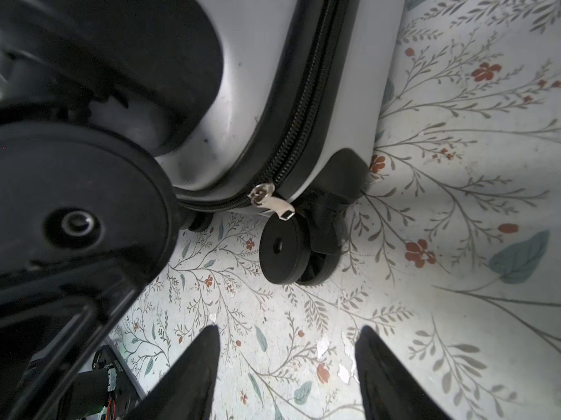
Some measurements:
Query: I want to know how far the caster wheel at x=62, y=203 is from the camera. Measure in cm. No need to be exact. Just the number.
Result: 7
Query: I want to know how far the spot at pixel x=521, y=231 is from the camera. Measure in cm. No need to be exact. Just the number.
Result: 13
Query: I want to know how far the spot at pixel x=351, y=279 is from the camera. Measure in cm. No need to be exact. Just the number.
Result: 19
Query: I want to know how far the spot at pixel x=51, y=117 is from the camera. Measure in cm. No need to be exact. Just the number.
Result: 7
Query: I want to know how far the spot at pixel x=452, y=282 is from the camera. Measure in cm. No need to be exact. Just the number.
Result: 15
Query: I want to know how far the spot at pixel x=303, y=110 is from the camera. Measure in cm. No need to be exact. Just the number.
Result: 11
